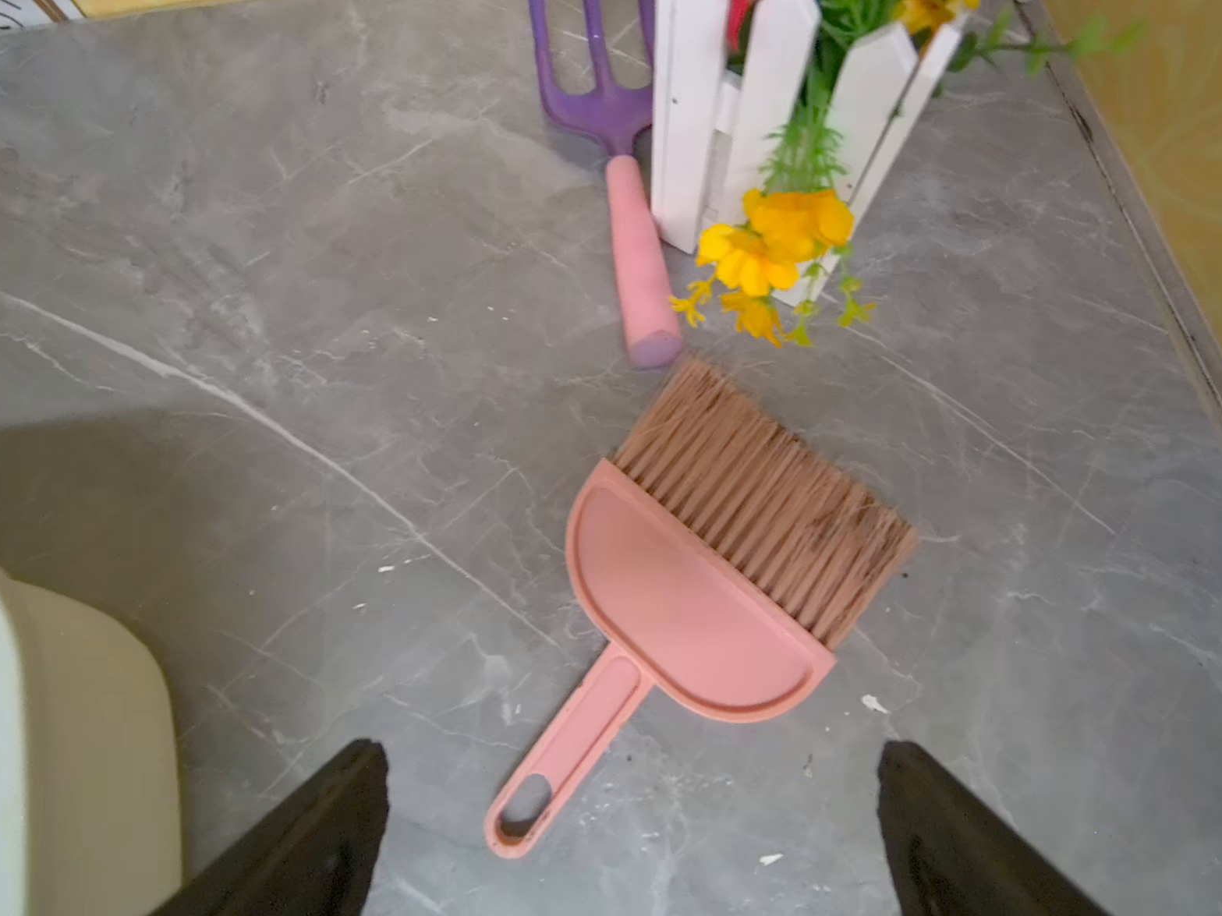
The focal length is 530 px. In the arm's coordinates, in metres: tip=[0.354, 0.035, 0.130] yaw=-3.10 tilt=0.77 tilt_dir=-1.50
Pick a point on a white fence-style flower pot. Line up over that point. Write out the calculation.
White fence-style flower pot: at (718, 114)
Where the gripper would land: (623, 703)
Offset right in the picture ~ 0.036 m
Offset up in the picture ~ 0.202 m
Picture right, in the arm's axes = (cos(yaw), sin(yaw)) = (cos(-3.10), sin(-3.10)) = (-0.999, -0.042)
Picture up, in the arm's axes = (-sin(yaw), cos(yaw)) = (0.042, -0.999)
Move = offset right * picture right + offset up * picture up = 0.036 * (-0.999, -0.042) + 0.202 * (0.042, -0.999) = (-0.027, -0.203) m
Goal = tip + move = (0.354, 0.035) + (-0.027, -0.203) = (0.327, -0.168) m
Length of the move = sqrt((-0.027)**2 + (-0.203)**2) = 0.205 m
Lined up to begin with (within 0.02 m)? 0.205 >= 0.02, so no
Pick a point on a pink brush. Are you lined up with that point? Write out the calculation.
Pink brush: at (734, 553)
Where the gripper would land: (623, 703)
Offset right in the picture ~ 0.046 m
Offset up in the picture ~ 0.055 m
Picture right, in the arm's axes = (cos(yaw), sin(yaw)) = (cos(-3.10), sin(-3.10)) = (-0.999, -0.042)
Picture up, in the arm's axes = (-sin(yaw), cos(yaw)) = (0.042, -0.999)
Move = offset right * picture right + offset up * picture up = 0.046 * (-0.999, -0.042) + 0.055 * (0.042, -0.999) = (-0.044, -0.057) m
Goal = tip + move = (0.354, 0.035) + (-0.044, -0.057) = (0.310, -0.022) m
Length of the move = sqrt((-0.044)**2 + (-0.057)**2) = 0.072 m
Lined up (within 0.02 m)? 0.072 >= 0.02, so no
